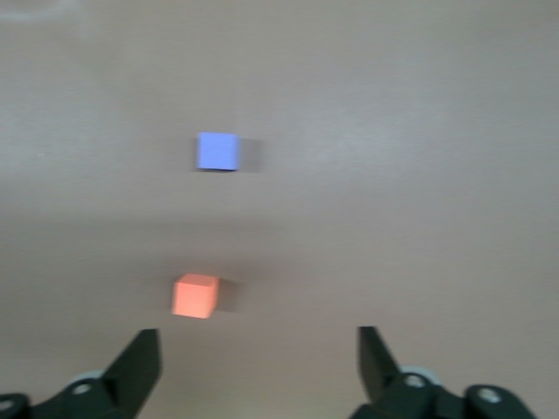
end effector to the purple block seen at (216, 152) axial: 424 millimetres
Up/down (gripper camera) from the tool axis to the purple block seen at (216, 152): up
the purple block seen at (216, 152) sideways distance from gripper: left: 96 millimetres
